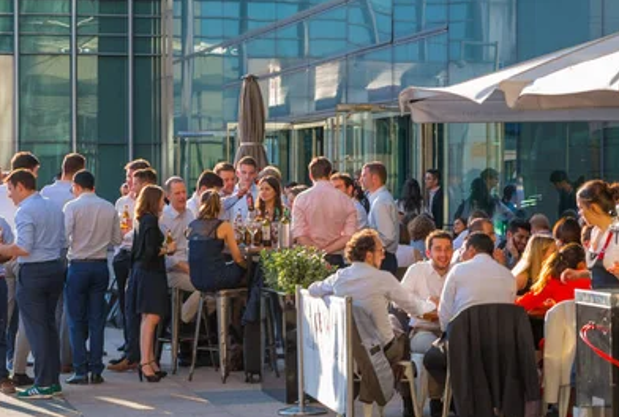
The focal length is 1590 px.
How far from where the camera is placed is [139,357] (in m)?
15.4

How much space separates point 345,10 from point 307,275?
1506 centimetres

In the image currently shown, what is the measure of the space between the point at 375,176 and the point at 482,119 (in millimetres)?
1156

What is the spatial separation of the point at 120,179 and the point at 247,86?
65.2 feet

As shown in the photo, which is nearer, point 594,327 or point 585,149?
point 594,327

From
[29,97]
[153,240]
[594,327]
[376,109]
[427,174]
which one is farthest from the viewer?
[29,97]

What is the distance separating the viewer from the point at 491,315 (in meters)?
10.8

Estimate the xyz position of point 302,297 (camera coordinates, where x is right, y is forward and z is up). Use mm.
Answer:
(-54, 12087, -679)

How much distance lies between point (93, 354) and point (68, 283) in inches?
28.0

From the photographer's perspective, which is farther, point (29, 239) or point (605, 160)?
point (605, 160)

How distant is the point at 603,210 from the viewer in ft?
35.7

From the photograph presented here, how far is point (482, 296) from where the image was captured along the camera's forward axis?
10818 millimetres

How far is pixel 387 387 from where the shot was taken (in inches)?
432

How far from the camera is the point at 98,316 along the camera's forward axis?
47.1ft

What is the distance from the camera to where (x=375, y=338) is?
11105mm

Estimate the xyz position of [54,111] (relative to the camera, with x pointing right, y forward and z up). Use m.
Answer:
(-6.26, 39.18, 2.39)

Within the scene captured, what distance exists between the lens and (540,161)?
18.1m

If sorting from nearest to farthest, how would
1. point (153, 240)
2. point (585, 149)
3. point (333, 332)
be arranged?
point (333, 332)
point (153, 240)
point (585, 149)

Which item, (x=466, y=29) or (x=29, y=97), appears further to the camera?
(x=29, y=97)

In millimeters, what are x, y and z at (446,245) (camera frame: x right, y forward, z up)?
(1054, 12227, -286)

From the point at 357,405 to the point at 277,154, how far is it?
61.5ft

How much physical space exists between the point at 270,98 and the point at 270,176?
656 inches

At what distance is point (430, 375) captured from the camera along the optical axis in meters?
11.5
